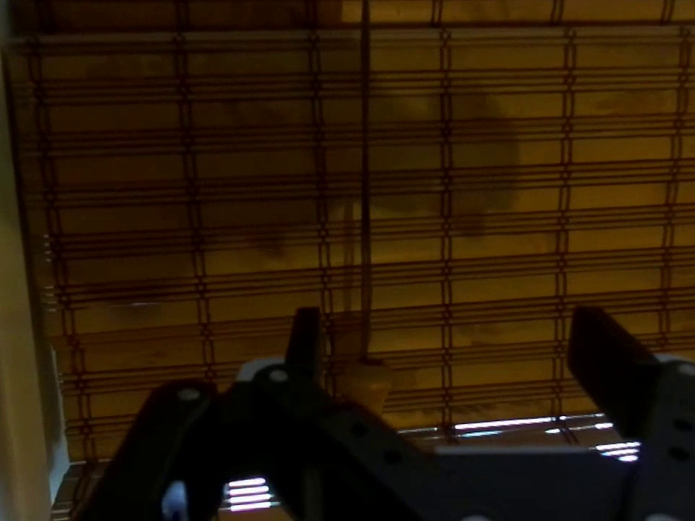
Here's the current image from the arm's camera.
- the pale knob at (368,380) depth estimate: 8.5 inches
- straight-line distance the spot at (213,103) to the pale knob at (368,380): 4.9 inches
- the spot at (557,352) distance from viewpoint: 8.9 inches
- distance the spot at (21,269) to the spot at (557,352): 8.5 inches
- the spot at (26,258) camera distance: 7.8 inches
